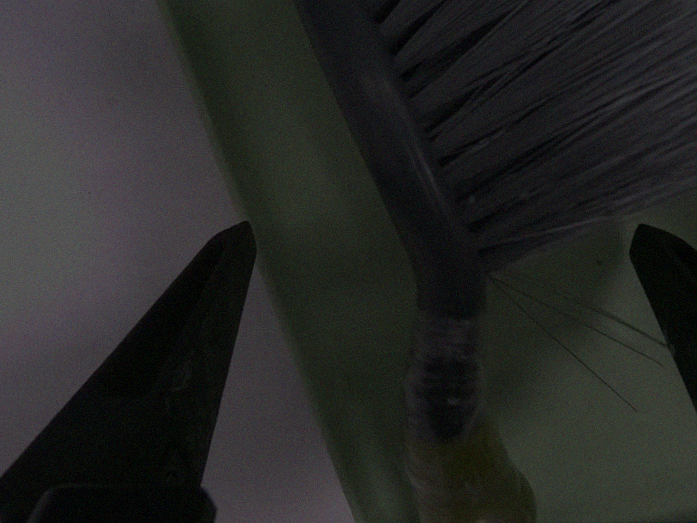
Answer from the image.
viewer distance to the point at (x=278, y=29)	14.4 centimetres
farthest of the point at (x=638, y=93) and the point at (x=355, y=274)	The point at (x=355, y=274)
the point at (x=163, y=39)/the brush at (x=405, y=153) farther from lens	The point at (x=163, y=39)
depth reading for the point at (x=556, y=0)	8.8 centimetres
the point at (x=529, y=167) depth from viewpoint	9.9 centimetres
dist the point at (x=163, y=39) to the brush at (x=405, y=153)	9.3 centimetres
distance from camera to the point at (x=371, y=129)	10.3 centimetres
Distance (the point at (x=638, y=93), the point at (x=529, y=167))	2.5 centimetres
